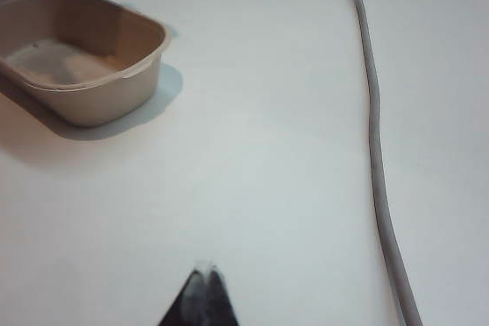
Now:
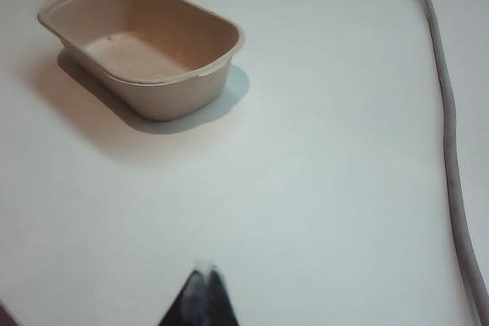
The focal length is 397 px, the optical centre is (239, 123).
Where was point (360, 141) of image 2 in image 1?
[291, 132]
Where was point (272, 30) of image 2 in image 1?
[207, 28]
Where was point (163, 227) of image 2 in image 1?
[90, 236]
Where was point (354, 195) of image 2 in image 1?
[284, 186]
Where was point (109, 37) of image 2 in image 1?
[36, 44]
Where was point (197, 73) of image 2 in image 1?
[121, 74]
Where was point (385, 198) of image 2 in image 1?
[313, 186]
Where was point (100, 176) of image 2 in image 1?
[23, 189]
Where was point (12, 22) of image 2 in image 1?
out of view
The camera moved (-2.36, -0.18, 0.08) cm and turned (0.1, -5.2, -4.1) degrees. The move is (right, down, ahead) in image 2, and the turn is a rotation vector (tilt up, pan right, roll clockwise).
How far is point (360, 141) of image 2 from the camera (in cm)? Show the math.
Same point in image 1: (291, 132)
Lens distortion: small
Without the rotation = (291, 132) rotated by (-0.1, 5.2, 4.1) degrees = (327, 138)
Parallax in x = 327 − 360 = -33 px
Pixels from centre = 327 − 239 = 88 px
Depth = (focal length × move right − pixels from centre × move ahead) / parallax = (397 × (-2.36) − 88 × 0.08) / (-33) = (-936.92 − 7.04) / (-33) = -943.96 / (-33) = 28.6 cm
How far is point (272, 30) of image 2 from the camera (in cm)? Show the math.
Same point in image 1: (207, 28)
Lens distortion: small
Without the rotation = (207, 28) rotated by (-0.1, 5.2, 4.1) degrees = (250, 28)
Parallax in x = 250 − 272 = -22 px
Pixels from centre = 250 − 239 = 11 px
Depth = (focal length × move right − pixels from centre × move ahead) / parallax = (397 × (-2.36) − 11 × 0.08) / (-22) = (-936.92 − 0.88) / (-22) = -937.8 / (-22) = 42.6 cm
